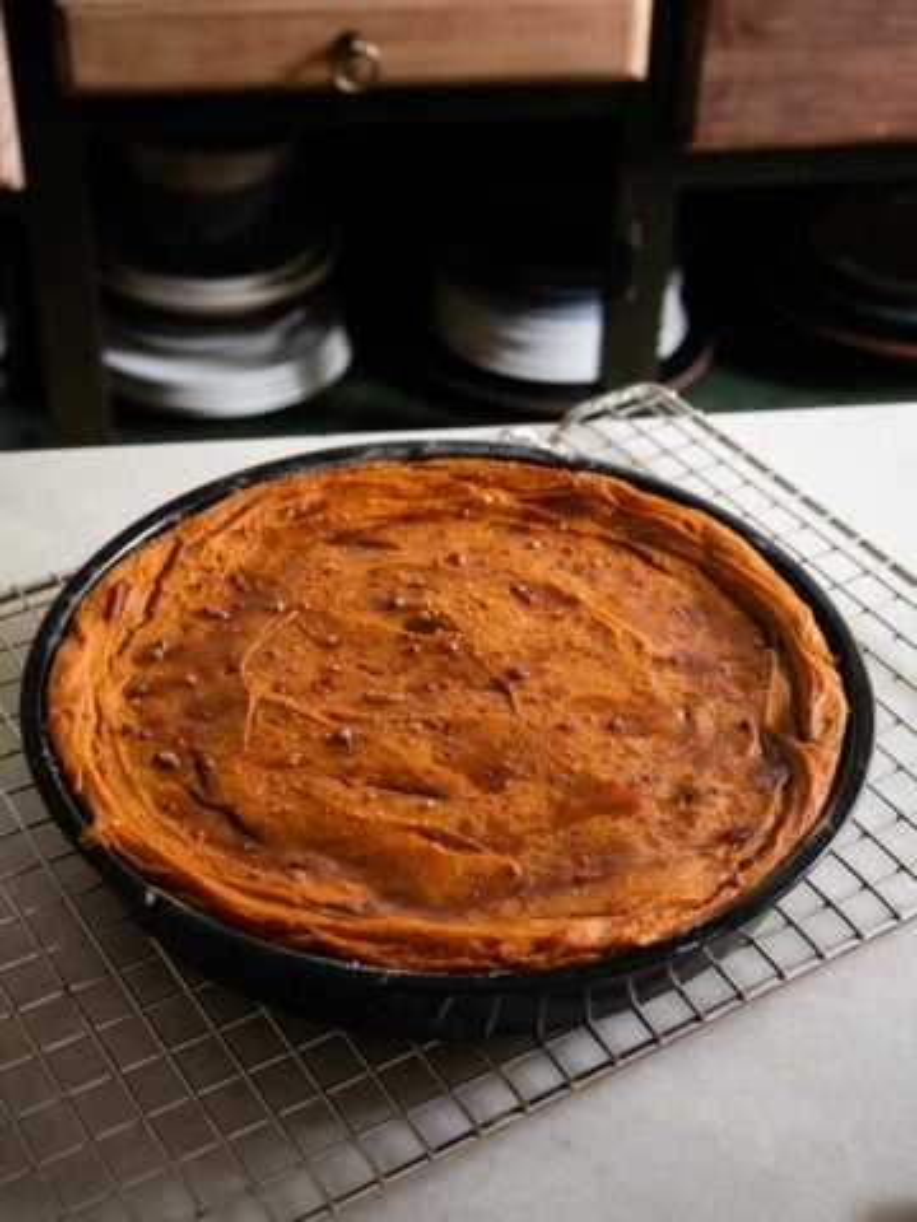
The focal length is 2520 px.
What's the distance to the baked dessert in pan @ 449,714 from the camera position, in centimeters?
86.6 centimeters

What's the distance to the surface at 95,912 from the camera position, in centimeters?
85.8 centimeters

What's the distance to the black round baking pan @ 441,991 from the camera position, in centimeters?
77.6 centimeters

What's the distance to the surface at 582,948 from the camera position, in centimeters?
78.8 centimeters

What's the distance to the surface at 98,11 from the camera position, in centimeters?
120.4 centimeters

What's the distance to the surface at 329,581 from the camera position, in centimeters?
91.7 centimeters

